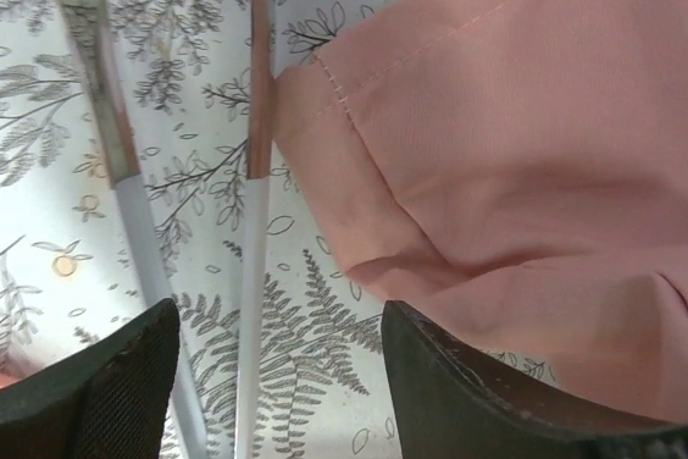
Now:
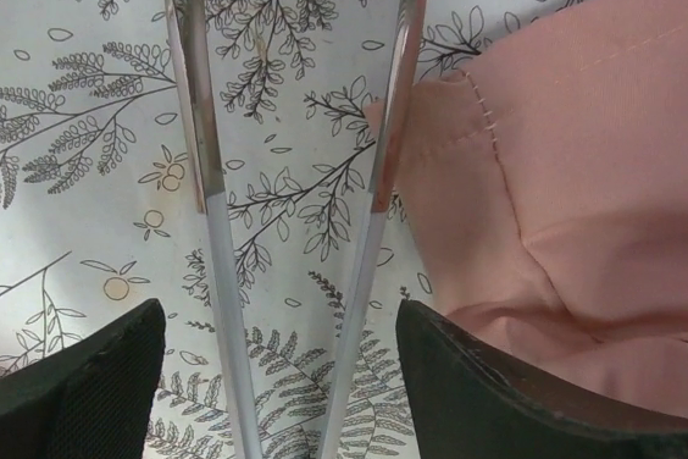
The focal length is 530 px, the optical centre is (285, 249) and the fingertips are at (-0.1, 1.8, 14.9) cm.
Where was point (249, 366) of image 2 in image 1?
[182, 329]
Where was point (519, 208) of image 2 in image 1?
[387, 171]
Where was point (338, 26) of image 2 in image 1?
[224, 27]
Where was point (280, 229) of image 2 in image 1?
[195, 205]
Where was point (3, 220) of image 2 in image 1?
out of view
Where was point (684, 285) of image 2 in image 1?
[536, 228]
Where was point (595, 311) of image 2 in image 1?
[467, 257]
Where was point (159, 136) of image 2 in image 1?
[87, 131]
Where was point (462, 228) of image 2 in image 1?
[343, 193]
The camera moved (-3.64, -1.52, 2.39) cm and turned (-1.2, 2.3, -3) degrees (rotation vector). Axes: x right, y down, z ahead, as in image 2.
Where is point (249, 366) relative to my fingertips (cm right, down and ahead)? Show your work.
Match in image 1: (182, 329)
Lens distortion: small
With the camera's turn undone = (182, 329) rotated by (1.2, -2.3, 3) degrees = (156, 312)
Disparity in x = 156 − 249 = -93 px
Pixels from centre = 156 − 285 = -129 px
Depth = (focal length × move right − pixels from centre × move ahead) / disparity = (530 × (-3.64) − (-129) × 2.39) / (-93) = (-1929.2 − (-308.31)) / (-93) = -1620.89 / (-93) = 17.4 cm
Right of the camera = (x − centre x) × depth / focal length = (249 − 285) × 17.4 / 530 = -1.2 cm
Down from the camera = (y − centre y) × depth / focal length = (366 − 249) × 17.4 / 530 = 3.8 cm
From the fingertips = (right, down, depth) − fingertips = (-1.2, 3.8, 17.4) − (-0.1, 1.8, 14.9) = (-1.1, 2.0, 2.5) cm
Between the fingers? no
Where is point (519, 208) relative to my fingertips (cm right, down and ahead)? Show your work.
Match in image 1: (387, 171)
Lens distortion: small
With the camera's turn undone = (387, 171) rotated by (1.2, -2.3, 3) degrees = (370, 165)
Disparity in x = 370 − 519 = -149 px
Pixels from centre = 370 − 285 = 85 px
Depth = (focal length × move right − pixels from centre × move ahead) / disparity = (530 × (-3.64) − 85 × 2.39) / (-149) = (-1929.2 − 203.15) / (-149) = -2132.35 / (-149) = 14.3 cm
Right of the camera = (x − centre x) × depth / focal length = (519 − 285) × 14.3 / 530 = 6.3 cm
Down from the camera = (y − centre y) × depth / focal length = (208 − 249) × 14.3 / 530 = -1.1 cm
From the fingertips = (right, down, depth) − fingertips = (6.3, -1.1, 14.3) − (-0.1, 1.8, 14.9) = (6.4, -2.9, -0.6) cm
Between the fingers? no
